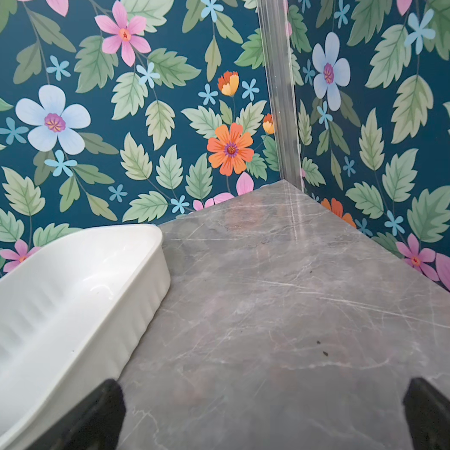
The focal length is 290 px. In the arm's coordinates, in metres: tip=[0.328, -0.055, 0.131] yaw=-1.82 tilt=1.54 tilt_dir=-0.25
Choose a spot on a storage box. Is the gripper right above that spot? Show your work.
Storage box: pixel (9, 336)
Where the gripper would land: below the picture
Error right in the picture ≈ -0.277 m
Error up in the picture ≈ 0.151 m
Picture right, in the arm's axes = (cos(yaw), sin(yaw)) = (cos(-1.82), sin(-1.82)) = (-0.247, -0.969)
Picture up, in the arm's axes = (-sin(yaw), cos(yaw)) = (0.969, -0.247)
Move = error right × picture right + error up × picture up = -0.277 × (-0.247, -0.969) + 0.151 × (0.969, -0.247) = (0.215, 0.231) m
Goal = tip + move = (0.328, -0.055) + (0.215, 0.231) = (0.543, 0.176) m
Distance to move = √(0.215² + 0.231²) = 0.316 m
Lined up (within 0.02 m)? 0.316 ≥ 0.02, so no
